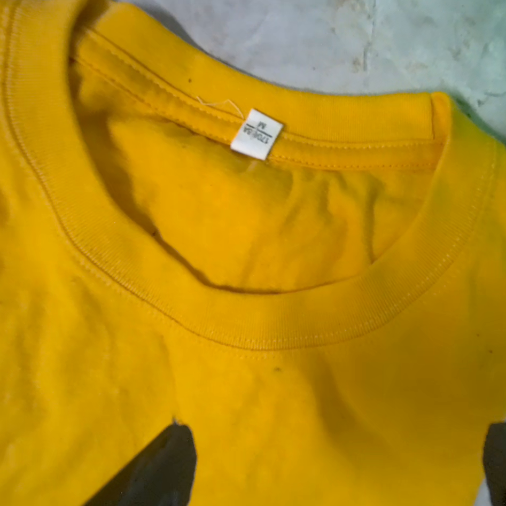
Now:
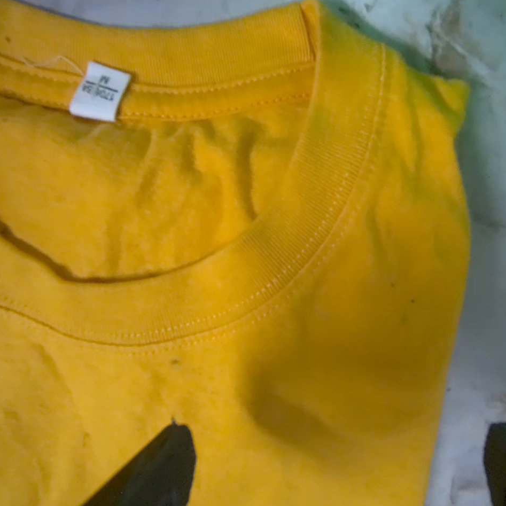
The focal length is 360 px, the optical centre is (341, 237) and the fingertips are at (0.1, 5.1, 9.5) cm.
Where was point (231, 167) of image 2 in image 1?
[361, 215]
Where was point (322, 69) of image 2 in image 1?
[448, 151]
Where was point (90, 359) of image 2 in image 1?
[204, 354]
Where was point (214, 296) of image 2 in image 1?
[325, 318]
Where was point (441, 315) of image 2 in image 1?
out of view
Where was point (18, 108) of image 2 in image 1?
[189, 136]
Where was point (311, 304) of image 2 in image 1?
[407, 339]
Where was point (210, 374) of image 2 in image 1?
[305, 385]
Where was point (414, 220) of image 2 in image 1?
[504, 285]
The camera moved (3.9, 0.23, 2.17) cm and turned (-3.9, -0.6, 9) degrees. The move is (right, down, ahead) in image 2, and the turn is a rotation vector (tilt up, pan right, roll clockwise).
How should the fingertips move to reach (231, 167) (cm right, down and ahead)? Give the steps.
In image 1: (361, 215)
Lens distortion: small
Corrected for the turn = (361, 215) rotated by (3.9, 0.6, -9) degrees = (359, 187)
Parallax in x = 359 - 231 = 128 px
Pixels from centre = 359 - 341 = 18 px
Depth = (focal length × move right - pixels from centre × move ahead) / parallax = (360 × 3.9 - 18 × 2.17) / 128 = (1404 - 39.06) / 128 = 1364.94 / 128 = 10.7 cm
Right of the camera ≈ -3.3 cm
Down from the camera ≈ -1.9 cm
From the fingertips = (right, down, depth) - fingertips = (-3.3, -1.9, 10.7) - (0.1, 5.1, 9.5) = (-3.4, -7.0, 1.2) cm
Between the fingers? no
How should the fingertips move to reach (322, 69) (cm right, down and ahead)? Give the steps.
In image 1: (448, 151)
Lens distortion: small
Corrected for the turn = (448, 151) rotated by (3.9, 0.6, -9) degrees = (437, 108)
Parallax in x = 437 - 322 = 115 px
Pixels from centre = 437 - 341 = 96 px
Depth = (focal length × move right - pixels from centre × move ahead) / parallax = (360 × 3.9 - 96 × 2.17) / 115 = (1404 - 208.32) / 115 = 1195.68 / 115 = 10.4 cm
Right of the camera ≈ -0.6 cm
Down from the camera ≈ -4.5 cm
From the fingertips = (right, down, depth) - fingertips = (-0.6, -4.5, 10.4) - (0.1, 5.1, 9.5) = (-0.7, -9.6, 0.9) cm
Between the fingers? no
